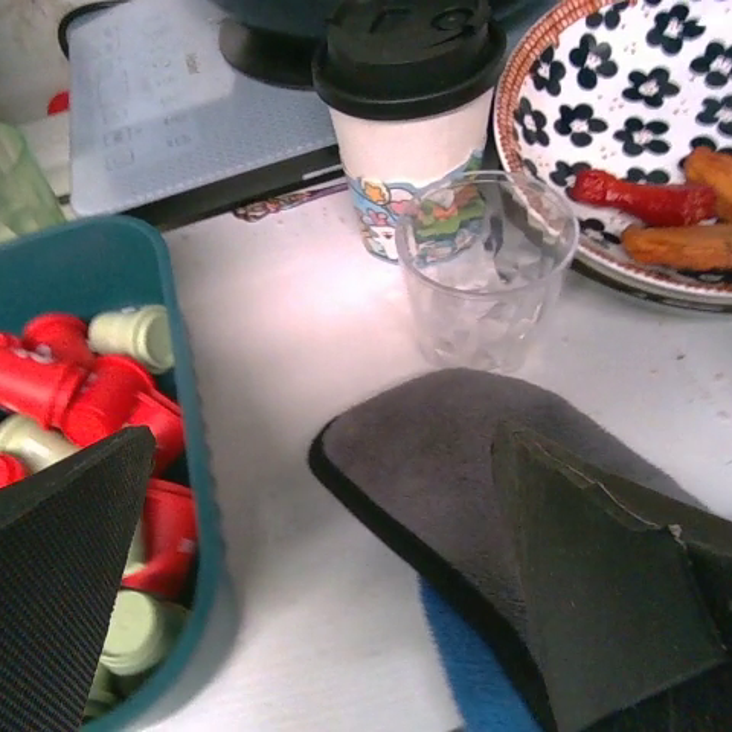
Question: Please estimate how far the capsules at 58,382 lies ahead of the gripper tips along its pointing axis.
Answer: About 9 centimetres

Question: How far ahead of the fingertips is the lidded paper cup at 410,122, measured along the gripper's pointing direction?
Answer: About 17 centimetres

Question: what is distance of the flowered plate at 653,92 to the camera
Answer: About 32 centimetres

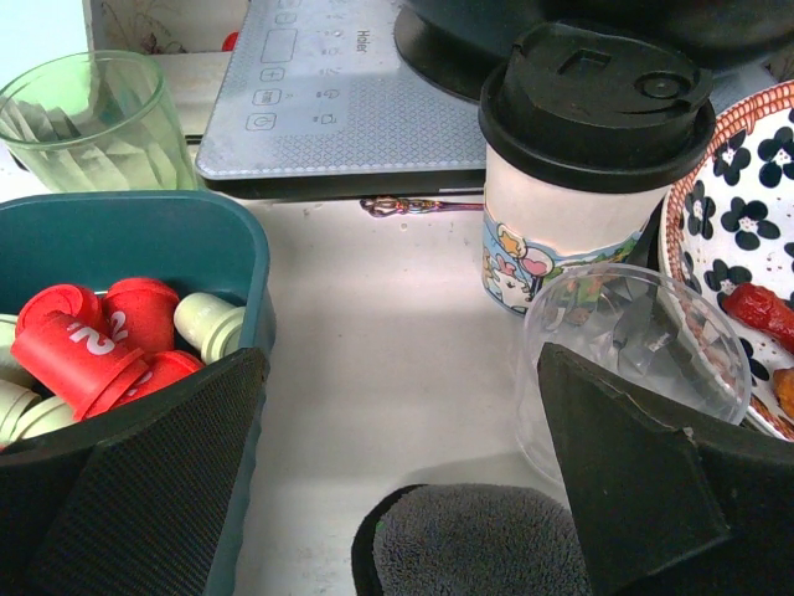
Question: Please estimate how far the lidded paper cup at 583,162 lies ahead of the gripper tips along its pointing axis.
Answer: About 6 centimetres

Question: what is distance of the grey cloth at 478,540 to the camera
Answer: About 16 centimetres

